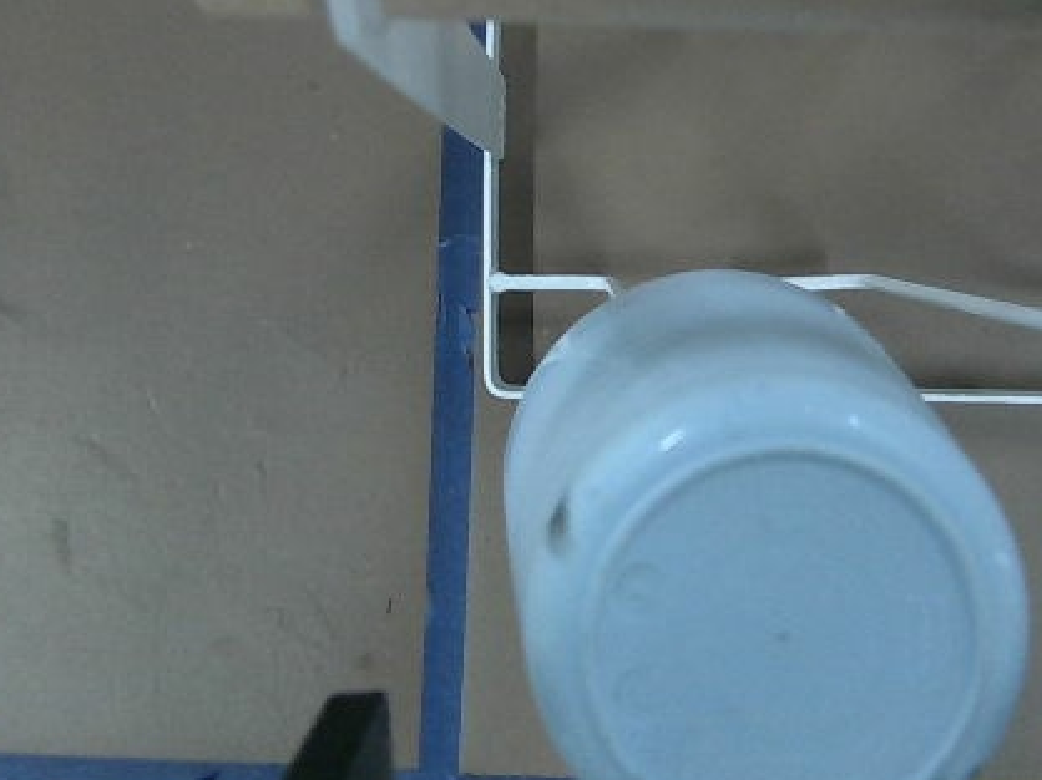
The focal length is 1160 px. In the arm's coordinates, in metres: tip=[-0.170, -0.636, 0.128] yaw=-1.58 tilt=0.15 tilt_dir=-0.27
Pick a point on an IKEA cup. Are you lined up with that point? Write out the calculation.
IKEA cup: at (769, 656)
Spot straight below the gripper: (736, 711)
Error right in the picture ≈ 0.001 m
Error up in the picture ≈ 0.017 m
Picture right, in the arm's axes = (cos(yaw), sin(yaw)) = (cos(-1.58), sin(-1.58)) = (-0.009, -1.000)
Picture up, in the arm's axes = (-sin(yaw), cos(yaw)) = (1.000, -0.009)
Move = error right × picture right + error up × picture up = 0.001 × (-0.009, -1.000) + 0.017 × (1.000, -0.009) = (0.017, -0.001) m
Target = tip + move = (-0.170, -0.636) + (0.017, -0.001) = (-0.153, -0.637) m
Length of the move = √(0.017² + (-0.001)²) = 0.017 m
Lined up (within 0.02 m)? 0.017 < 0.02, so yes
